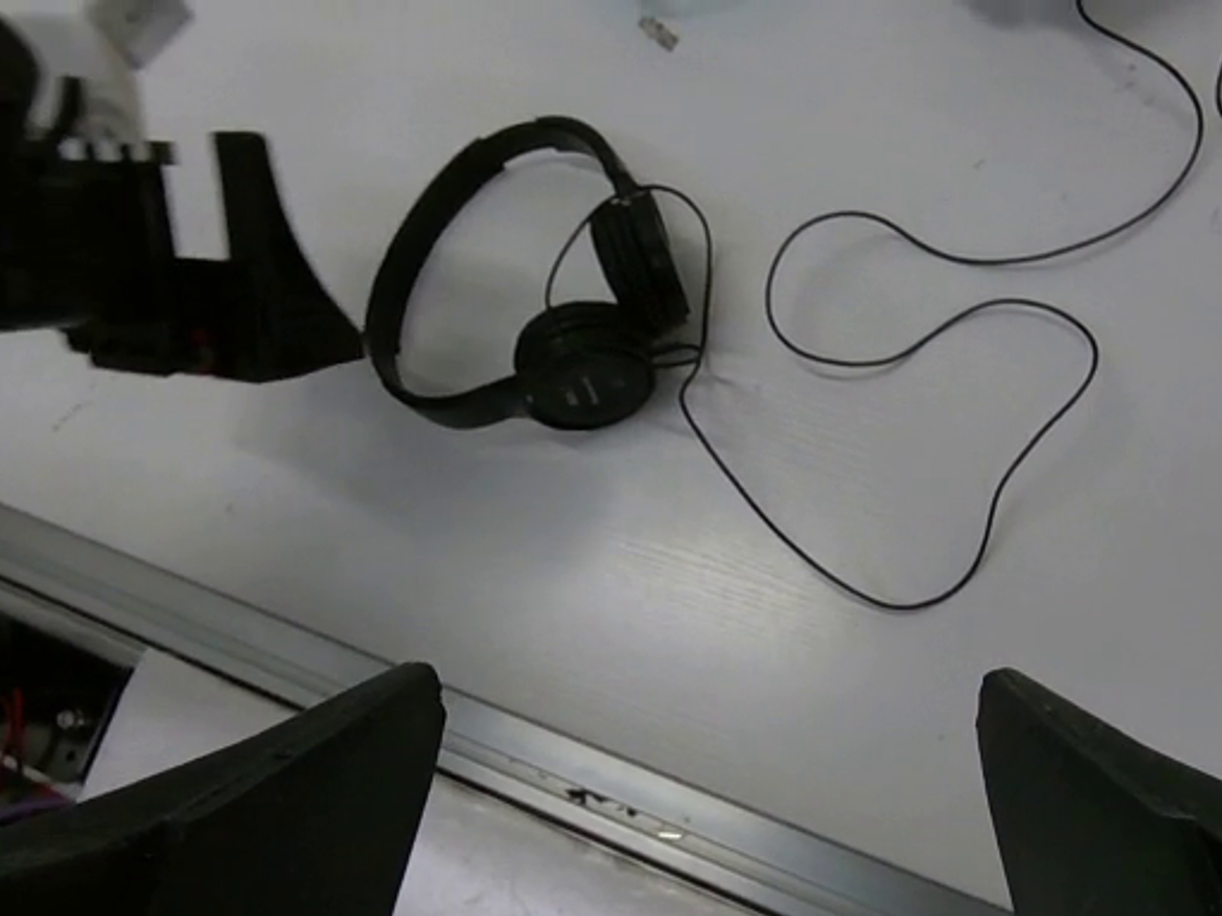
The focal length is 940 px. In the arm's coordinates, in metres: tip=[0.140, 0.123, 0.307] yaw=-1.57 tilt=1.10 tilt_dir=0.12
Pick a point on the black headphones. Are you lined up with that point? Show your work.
Black headphones: pixel (584, 359)
Spot straight below the gripper: (884, 743)
Offset right in the image ≈ -0.127 m
Offset up in the image ≈ 0.175 m
Image right, in the arm's axes = (cos(yaw), sin(yaw)) = (cos(-1.57), sin(-1.57)) = (0.001, -1.000)
Image up, in the arm's axes = (-sin(yaw), cos(yaw)) = (1.000, 0.001)
Move = offset right × image right + offset up × image up = -0.127 × (0.001, -1.000) + 0.175 × (1.000, 0.001) = (0.175, 0.127) m
Target = tip + move = (0.140, 0.123) + (0.175, 0.127) = (0.315, 0.250) m
Length of the move = √(0.175² + 0.127²) = 0.216 m
Lined up (within 0.02 m)? 0.216 ≥ 0.02, so no
